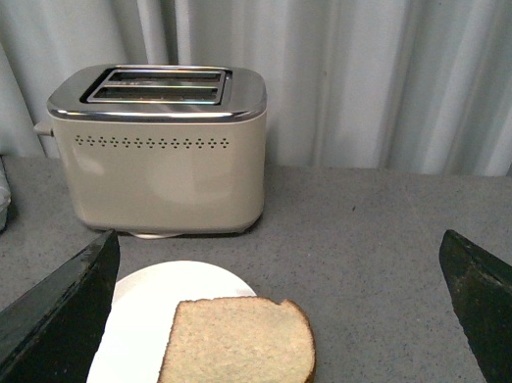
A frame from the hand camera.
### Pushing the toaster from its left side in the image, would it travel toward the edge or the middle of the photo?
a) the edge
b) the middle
b) the middle

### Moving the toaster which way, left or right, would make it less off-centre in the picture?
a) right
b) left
a) right

